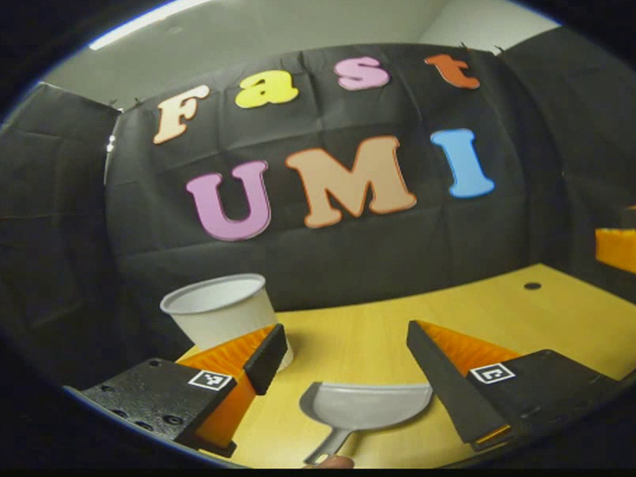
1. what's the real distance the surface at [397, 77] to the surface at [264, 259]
713 mm
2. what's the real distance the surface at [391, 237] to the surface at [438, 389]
567 mm
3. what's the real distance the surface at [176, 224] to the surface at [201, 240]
113 mm
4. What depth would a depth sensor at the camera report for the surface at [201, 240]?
689 mm
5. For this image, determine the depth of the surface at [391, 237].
623 mm
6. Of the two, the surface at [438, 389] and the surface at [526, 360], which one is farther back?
the surface at [438, 389]
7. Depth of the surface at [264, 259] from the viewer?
674 mm
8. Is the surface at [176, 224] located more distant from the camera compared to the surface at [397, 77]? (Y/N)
Y
